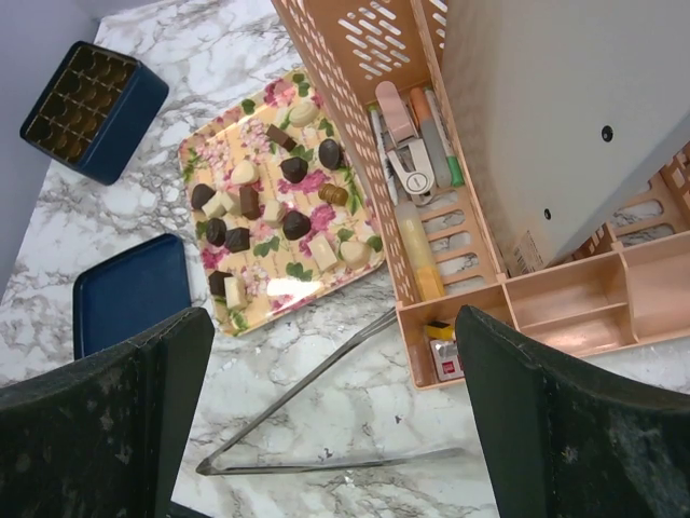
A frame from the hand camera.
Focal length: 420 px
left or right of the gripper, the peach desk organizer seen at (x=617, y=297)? right
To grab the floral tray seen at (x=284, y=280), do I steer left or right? left
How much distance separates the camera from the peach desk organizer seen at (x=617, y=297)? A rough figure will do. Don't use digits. thirty-two centimetres
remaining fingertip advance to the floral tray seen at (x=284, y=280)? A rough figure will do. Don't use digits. twenty-one centimetres
